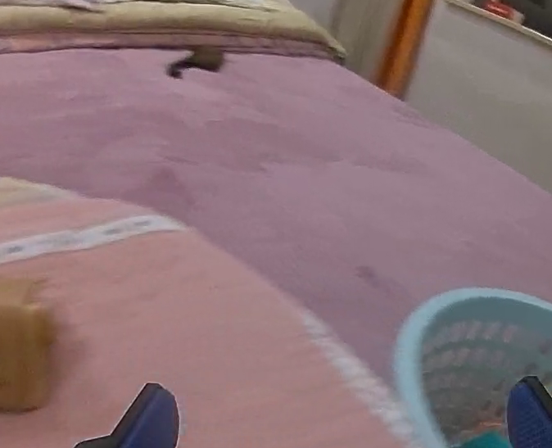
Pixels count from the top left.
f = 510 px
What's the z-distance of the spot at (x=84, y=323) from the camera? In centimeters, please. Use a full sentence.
In camera coordinates, the spot at (x=84, y=323) has a depth of 25.1 cm.
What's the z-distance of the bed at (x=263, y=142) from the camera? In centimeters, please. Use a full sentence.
In camera coordinates, the bed at (x=263, y=142) has a depth of 101.8 cm.
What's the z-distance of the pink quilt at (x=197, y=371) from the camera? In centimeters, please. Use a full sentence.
In camera coordinates, the pink quilt at (x=197, y=371) has a depth of 24.5 cm.
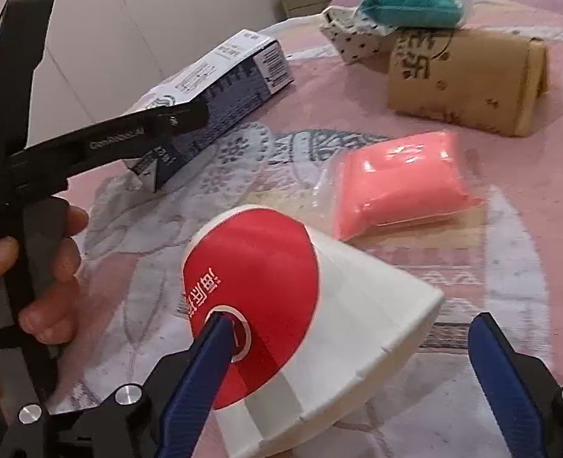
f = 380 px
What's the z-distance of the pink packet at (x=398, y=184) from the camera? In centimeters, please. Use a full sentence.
In camera coordinates, the pink packet at (x=398, y=184) has a depth of 14.0 cm.
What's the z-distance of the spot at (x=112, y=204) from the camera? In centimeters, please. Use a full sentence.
In camera coordinates, the spot at (x=112, y=204) has a depth of 26.7 cm.
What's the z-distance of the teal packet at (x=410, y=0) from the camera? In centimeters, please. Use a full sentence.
In camera coordinates, the teal packet at (x=410, y=0) has a depth of 15.3 cm.
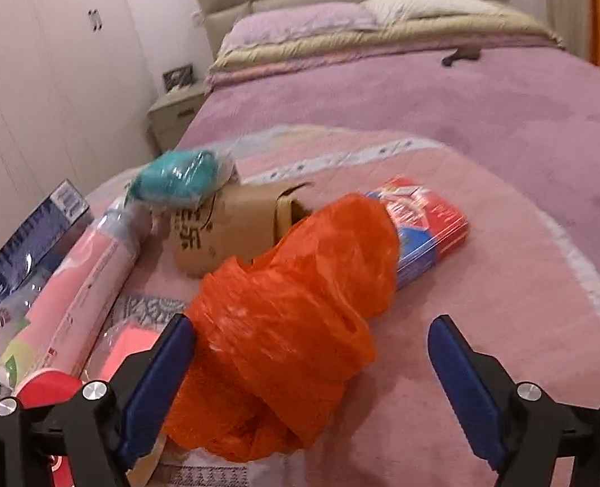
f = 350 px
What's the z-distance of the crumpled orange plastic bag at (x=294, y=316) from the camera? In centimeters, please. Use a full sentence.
In camera coordinates, the crumpled orange plastic bag at (x=294, y=316) has a depth of 10.0 cm.
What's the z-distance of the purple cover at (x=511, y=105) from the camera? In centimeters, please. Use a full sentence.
In camera coordinates, the purple cover at (x=511, y=105) has a depth of 71.8 cm.
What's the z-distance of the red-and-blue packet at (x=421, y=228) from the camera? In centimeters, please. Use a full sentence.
In camera coordinates, the red-and-blue packet at (x=421, y=228) has a depth of 17.3 cm.
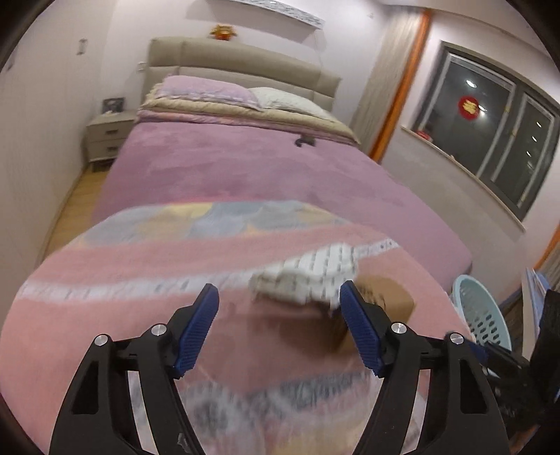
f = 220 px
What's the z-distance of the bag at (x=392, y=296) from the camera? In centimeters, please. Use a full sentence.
In camera coordinates, the bag at (x=392, y=296) has a depth of 16.0 cm.
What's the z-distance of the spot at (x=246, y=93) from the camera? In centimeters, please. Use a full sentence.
In camera coordinates, the spot at (x=246, y=93) has a depth of 125.5 cm.
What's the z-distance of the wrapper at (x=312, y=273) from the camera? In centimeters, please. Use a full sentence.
In camera coordinates, the wrapper at (x=312, y=273) has a depth of 15.1 cm.
